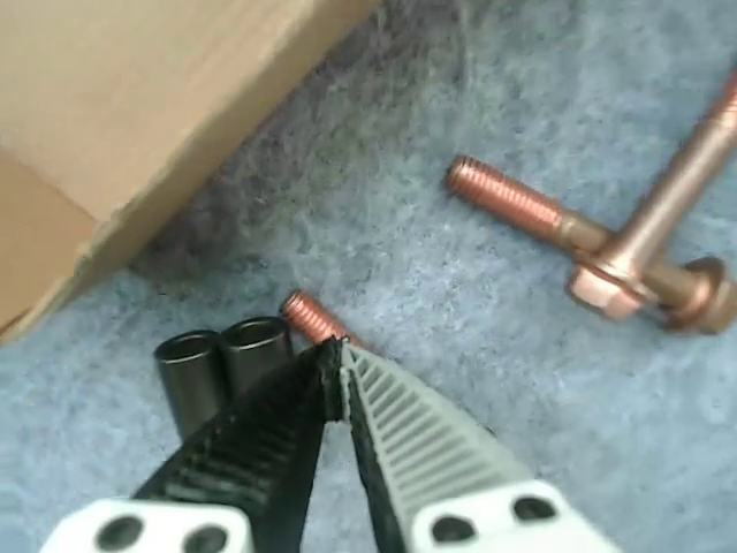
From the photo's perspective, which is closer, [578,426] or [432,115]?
[432,115]

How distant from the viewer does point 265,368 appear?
129 millimetres

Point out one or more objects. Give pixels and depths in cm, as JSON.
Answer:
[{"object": "cardboard box", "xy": [128, 104], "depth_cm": 12.1}, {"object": "copper bolt", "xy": [312, 319], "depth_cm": 13.6}]

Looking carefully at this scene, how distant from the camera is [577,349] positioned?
0.462ft

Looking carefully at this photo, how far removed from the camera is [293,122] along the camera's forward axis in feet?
0.404

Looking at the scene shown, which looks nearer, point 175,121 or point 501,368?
point 175,121

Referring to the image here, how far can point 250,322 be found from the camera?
0.448 ft

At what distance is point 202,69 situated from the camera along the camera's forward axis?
0.386 feet

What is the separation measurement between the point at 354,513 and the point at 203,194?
107 mm

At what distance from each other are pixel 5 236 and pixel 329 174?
69mm

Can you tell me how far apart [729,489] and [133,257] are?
183mm

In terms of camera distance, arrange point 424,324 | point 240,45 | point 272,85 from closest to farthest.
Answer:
point 272,85, point 240,45, point 424,324

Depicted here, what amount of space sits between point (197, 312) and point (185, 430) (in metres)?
0.031

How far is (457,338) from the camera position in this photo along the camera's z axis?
14.1cm

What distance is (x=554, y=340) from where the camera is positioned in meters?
0.140

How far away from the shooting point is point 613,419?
147 millimetres

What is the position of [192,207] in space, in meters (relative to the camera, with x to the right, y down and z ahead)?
(-0.044, -0.017, 0.131)

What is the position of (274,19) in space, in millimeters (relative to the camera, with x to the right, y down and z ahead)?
(-21, -56, 113)
